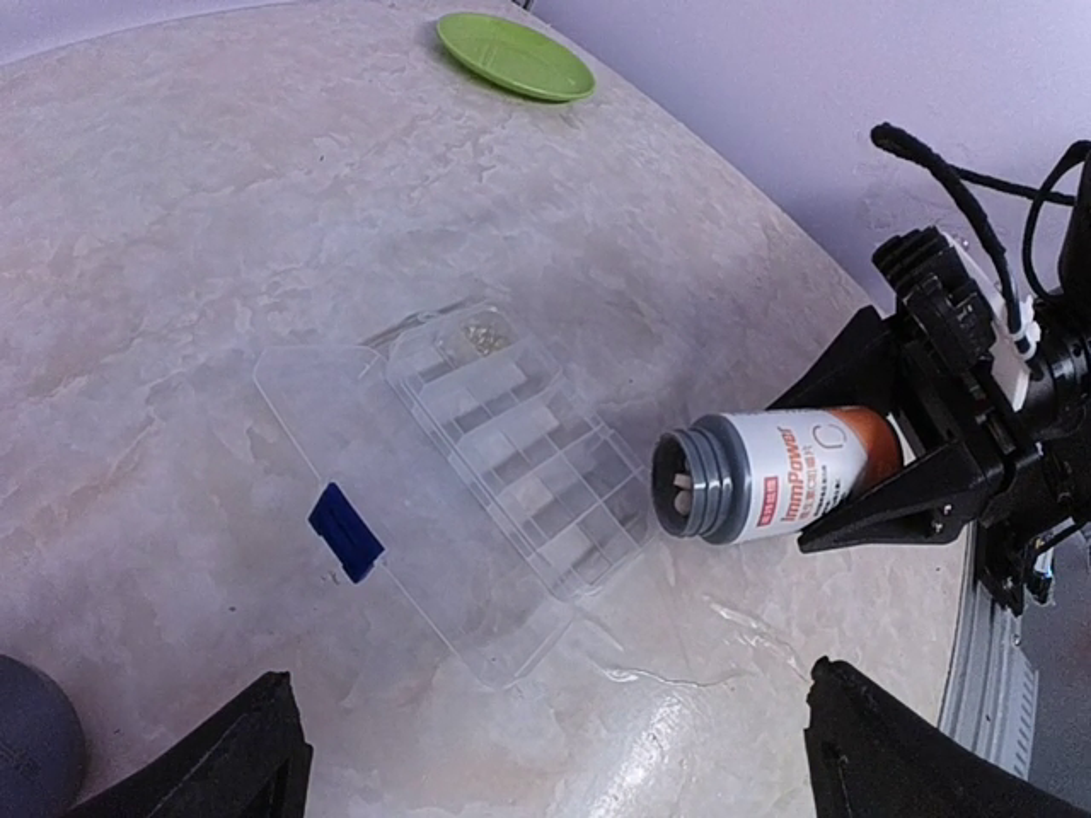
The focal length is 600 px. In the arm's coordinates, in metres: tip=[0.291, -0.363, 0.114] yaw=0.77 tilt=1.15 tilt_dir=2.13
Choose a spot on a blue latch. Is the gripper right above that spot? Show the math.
Blue latch: pixel (348, 529)
Where the gripper would land: (415, 749)
Gap right in the image ≈ -0.031 m
Gap up in the image ≈ 0.074 m
Image right, in the arm's axes = (cos(yaw), sin(yaw)) = (cos(0.77), sin(0.77)) = (0.718, 0.696)
Image up, in the arm's axes = (-sin(yaw), cos(yaw)) = (-0.696, 0.718)
Move = gap right × image right + gap up × image up = -0.031 × (0.718, 0.696) + 0.074 × (-0.696, 0.718) = (-0.074, 0.032) m
Goal = tip + move = (0.291, -0.363) + (-0.074, 0.032) = (0.217, -0.331) m
Distance to move = √((-0.074)² + 0.032²) = 0.081 m
Lined up (within 0.02 m)? 0.081 ≥ 0.02, so no
